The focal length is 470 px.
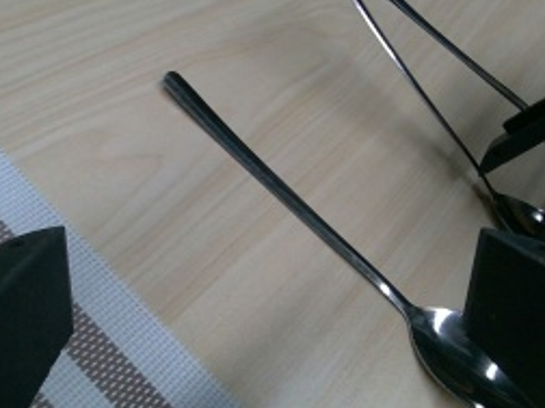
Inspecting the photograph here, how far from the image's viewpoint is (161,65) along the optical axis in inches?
7.84

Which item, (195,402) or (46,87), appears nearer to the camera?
(195,402)

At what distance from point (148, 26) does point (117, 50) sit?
0.022m

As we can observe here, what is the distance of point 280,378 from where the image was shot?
0.483 ft

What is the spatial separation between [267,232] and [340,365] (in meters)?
0.053

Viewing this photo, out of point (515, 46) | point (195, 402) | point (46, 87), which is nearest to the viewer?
point (195, 402)

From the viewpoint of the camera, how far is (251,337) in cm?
15.1

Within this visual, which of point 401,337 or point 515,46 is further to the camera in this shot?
point 515,46

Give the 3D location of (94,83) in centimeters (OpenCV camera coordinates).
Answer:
(-7.0, -4.8, 18.0)

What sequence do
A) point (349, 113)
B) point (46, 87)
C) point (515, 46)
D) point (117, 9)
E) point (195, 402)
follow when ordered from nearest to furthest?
point (195, 402)
point (46, 87)
point (117, 9)
point (349, 113)
point (515, 46)

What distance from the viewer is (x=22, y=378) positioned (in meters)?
0.072

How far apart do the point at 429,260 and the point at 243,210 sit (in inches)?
3.19

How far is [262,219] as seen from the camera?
17.7 cm

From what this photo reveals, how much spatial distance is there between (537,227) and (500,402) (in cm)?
9.4

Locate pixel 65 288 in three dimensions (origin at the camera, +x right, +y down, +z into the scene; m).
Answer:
(-0.041, 0.017, 0.089)

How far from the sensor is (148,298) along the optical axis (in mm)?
144

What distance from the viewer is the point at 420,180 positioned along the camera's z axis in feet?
0.732

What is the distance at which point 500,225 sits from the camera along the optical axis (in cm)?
22.7

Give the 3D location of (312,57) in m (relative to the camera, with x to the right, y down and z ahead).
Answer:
(0.019, -0.074, 0.242)

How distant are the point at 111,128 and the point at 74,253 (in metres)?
0.053

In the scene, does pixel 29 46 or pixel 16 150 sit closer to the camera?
pixel 16 150

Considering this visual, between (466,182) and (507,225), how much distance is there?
0.088ft

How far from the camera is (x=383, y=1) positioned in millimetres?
300
